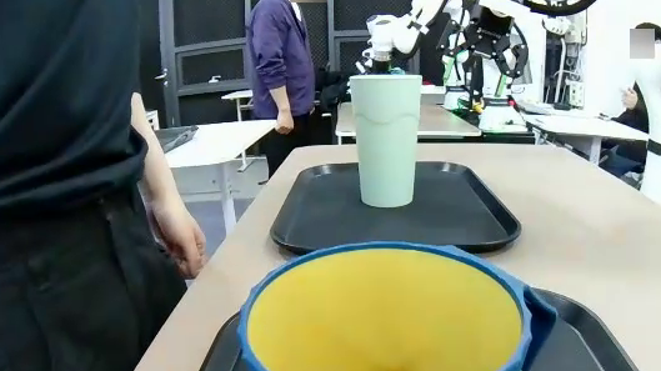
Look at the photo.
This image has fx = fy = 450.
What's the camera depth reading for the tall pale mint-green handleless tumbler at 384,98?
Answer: approx. 49.7cm
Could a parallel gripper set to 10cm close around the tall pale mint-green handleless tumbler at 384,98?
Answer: yes
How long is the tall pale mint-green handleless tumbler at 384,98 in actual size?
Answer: approx. 15.9cm
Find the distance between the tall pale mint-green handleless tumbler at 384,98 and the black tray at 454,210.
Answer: approx. 15.8cm
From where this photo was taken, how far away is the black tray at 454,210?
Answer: approx. 54.2cm
